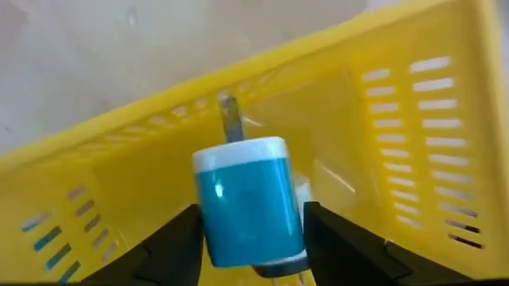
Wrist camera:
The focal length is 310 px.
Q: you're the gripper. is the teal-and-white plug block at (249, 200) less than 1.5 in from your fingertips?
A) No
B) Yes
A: B)
